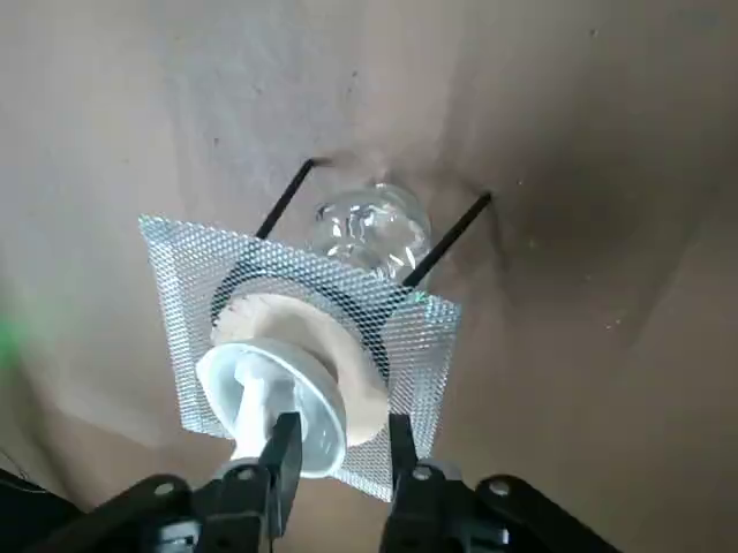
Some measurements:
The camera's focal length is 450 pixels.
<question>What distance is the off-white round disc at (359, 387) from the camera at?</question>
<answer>approx. 16cm</answer>
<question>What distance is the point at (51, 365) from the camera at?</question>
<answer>approx. 54cm</answer>
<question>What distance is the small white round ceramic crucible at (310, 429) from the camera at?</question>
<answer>approx. 16cm</answer>
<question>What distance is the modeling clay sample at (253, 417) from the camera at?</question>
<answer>approx. 15cm</answer>
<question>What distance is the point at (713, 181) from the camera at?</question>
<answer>approx. 21cm</answer>
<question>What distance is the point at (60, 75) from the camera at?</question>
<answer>approx. 31cm</answer>
